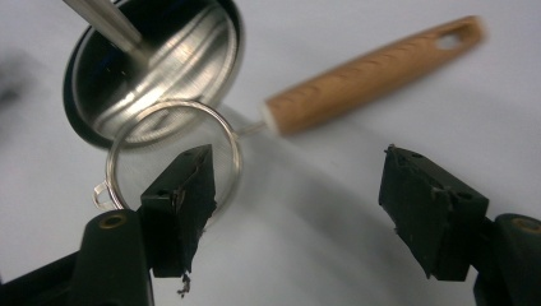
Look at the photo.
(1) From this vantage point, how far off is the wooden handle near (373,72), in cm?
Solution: The wooden handle near (373,72) sits about 13.6cm away.
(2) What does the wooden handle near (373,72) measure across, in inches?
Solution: That'd be about 0.9in.
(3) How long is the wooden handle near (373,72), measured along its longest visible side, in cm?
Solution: Looks like 12.6cm.
